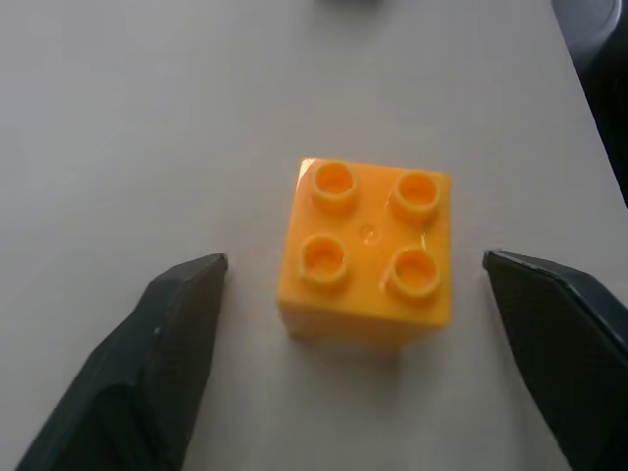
- Which one is more in the foreground, point (x=460, y=353) or point (x=406, y=318)?
= point (x=406, y=318)
- If I drew a straight line from point (x=406, y=318) to point (x=303, y=369), how long would it be? I need it in mm. Leave out the unit.
= 33
- Point (x=190, y=299) — depth? I need it in mm. Leave out the unit.
= 75
- Who is nearer to the camera, point (x=303, y=369) or point (x=170, y=295)?
= point (x=170, y=295)
- I'd like the distance from the camera to point (x=406, y=195). I need it in mm. Leave out the unit.
= 84
